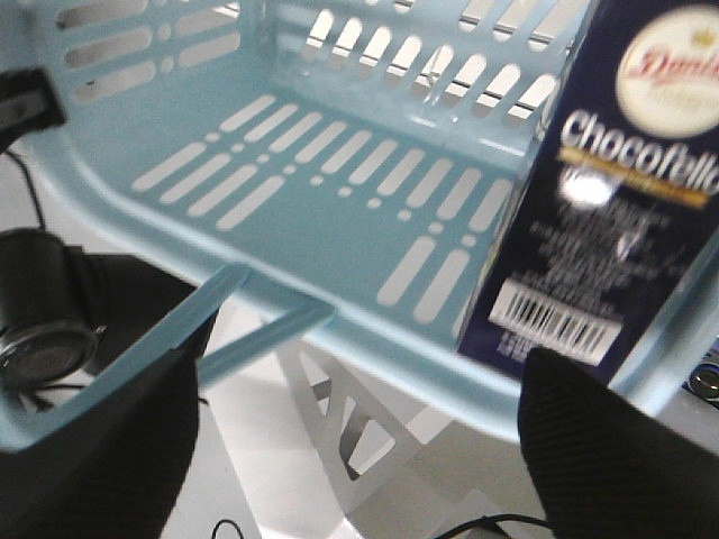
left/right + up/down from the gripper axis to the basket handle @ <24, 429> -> Left: 10.3 cm / down: 4.1 cm.
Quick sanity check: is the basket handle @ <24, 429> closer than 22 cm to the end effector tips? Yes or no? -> Yes.
